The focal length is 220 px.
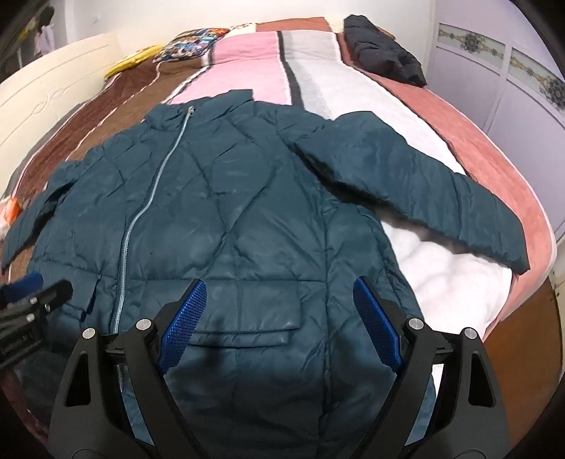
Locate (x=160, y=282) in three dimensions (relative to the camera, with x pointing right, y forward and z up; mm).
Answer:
(-98, 155, -45)

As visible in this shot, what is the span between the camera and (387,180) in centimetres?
21.8

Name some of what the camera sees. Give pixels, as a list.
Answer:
- white wardrobe [523, 106]
- patterned pillow [191, 44]

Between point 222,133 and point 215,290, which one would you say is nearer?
point 215,290

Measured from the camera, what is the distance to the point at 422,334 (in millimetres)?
61

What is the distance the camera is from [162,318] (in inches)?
2.93

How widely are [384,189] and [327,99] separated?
329mm

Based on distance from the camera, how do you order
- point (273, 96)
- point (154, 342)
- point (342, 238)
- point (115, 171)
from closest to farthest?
point (154, 342) < point (342, 238) < point (115, 171) < point (273, 96)

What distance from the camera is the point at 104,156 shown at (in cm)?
27.1

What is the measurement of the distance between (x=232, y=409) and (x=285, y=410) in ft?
0.12

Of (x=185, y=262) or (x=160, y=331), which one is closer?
(x=160, y=331)

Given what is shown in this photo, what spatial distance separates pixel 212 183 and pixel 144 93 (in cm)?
77.9

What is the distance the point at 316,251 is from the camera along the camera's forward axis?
7.43 inches

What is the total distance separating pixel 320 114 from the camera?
1.227 feet

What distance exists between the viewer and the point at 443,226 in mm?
197

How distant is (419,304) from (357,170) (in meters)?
0.15

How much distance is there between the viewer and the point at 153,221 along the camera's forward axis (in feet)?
0.63

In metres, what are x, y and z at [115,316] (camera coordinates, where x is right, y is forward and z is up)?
(-0.144, 0.136, -0.077)
